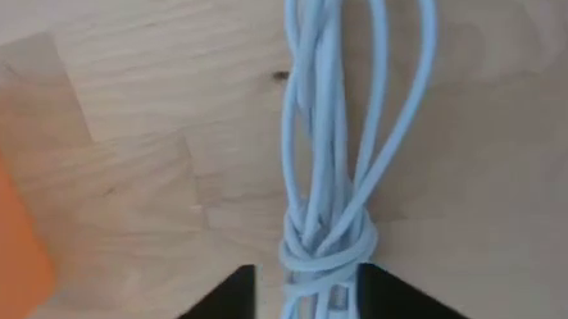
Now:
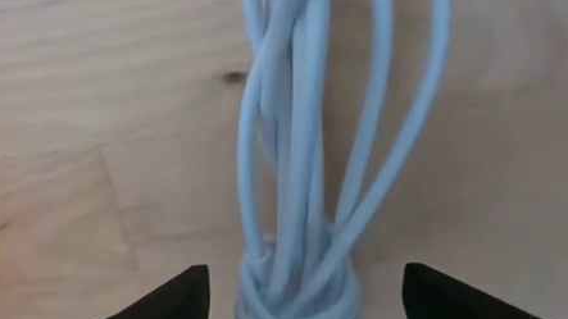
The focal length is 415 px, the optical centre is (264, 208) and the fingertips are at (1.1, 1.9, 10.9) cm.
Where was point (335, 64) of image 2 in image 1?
[353, 66]
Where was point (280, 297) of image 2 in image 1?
[312, 240]
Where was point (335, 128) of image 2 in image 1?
[356, 111]
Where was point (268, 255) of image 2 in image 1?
[303, 209]
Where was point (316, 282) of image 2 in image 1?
[339, 228]
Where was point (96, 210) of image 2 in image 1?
[178, 178]
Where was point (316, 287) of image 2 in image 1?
[339, 231]
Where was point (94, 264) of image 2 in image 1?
[176, 220]
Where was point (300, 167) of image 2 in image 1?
[322, 145]
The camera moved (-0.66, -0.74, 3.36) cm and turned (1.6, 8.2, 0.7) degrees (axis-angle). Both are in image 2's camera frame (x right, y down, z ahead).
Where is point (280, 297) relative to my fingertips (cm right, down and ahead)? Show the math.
In image 1: (312, 240)
Lens distortion: small
With the camera's turn undone = (312, 240) rotated by (-1.6, -8.2, -0.7) degrees = (253, 251)
Shift in y = 251 - 297 = -46 px
Pixels from centre = 251 - 208 = 43 px
Depth = (focal length × move down - pixels from centre × move ahead) / shift = (415 × (-0.74) - 43 × 3.36) / (-46) = (-307.1 - 144.48) / (-46) = -451.58 / (-46) = 9.8 cm
Right of the camera = (x - centre x) × depth / focal length = (280 - 264) × 9.8 / 415 = 0.4 cm
Down from the camera = (y - centre y) × depth / focal length = (297 - 208) × 9.8 / 415 = 2.1 cm
From the fingertips = (right, down, depth) - fingertips = (0.4, 2.1, 9.8) - (1.1, 1.9, 10.9) = (-0.7, 0.2, -1.1) cm
Between the fingers? yes
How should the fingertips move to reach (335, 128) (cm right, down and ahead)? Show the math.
In image 1: (356, 111)
Lens distortion: small
With the camera's turn undone = (356, 111) rotated by (-1.6, -8.2, -0.7) degrees = (294, 124)
Shift in x = 294 - 335 = -41 px
Pixels from centre = 294 - 264 = 30 px
Depth = (focal length × move right - pixels from centre × move ahead) / shift = (415 × (-0.66) - 30 × 3.36) / (-41) = (-273.9 - 100.8) / (-41) = -374.7 / (-41) = 9.1 cm
Right of the camera = (x - centre x) × depth / focal length = (335 - 264) × 9.1 / 415 = 1.6 cm
Down from the camera = (y - centre y) × depth / focal length = (128 - 208) × 9.1 / 415 = -1.8 cm
From the fingertips = (right, down, depth) - fingertips = (1.6, -1.8, 9.1) - (1.1, 1.9, 10.9) = (0.5, -3.7, -1.8) cm
Between the fingers? no
